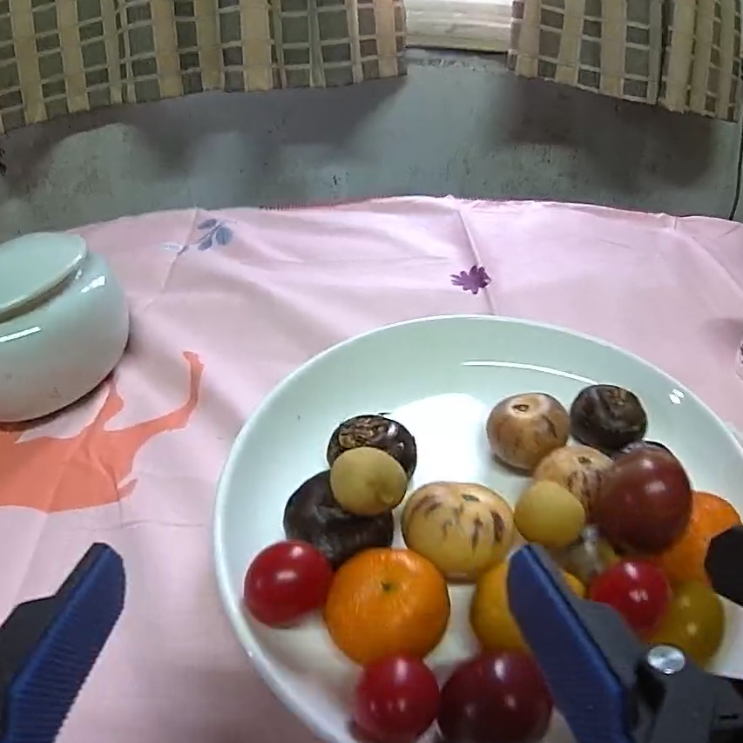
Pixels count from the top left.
Does the white jar sit sideways between the red cherry tomato at column 287, row 577 and the image's left edge? Format: JSON Answer: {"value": "yes"}
When sorting by increasing size, is it an error if the white jar comes later than the small yellow-brown round fruit at column 368, row 482? Format: JSON Answer: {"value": "no"}
Would a positive result for the width of the white jar minus the width of the red cherry tomato at column 287, row 577 indicate a calculation mistake? Format: JSON Answer: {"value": "no"}
Someone ordered these by distance from the lens, farthest first: the red cherry tomato at column 287, row 577, then the white jar. Is that wrong or correct? Format: JSON Answer: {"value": "wrong"}
Name the side of the white jar where the small yellow-brown round fruit at column 368, row 482 isn't, right or left. Format: JSON Answer: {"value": "left"}
If detections are sorted by top-left-origin y in ascending order, which comes first, the white jar or the small yellow-brown round fruit at column 368, row 482? Format: JSON Answer: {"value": "the white jar"}
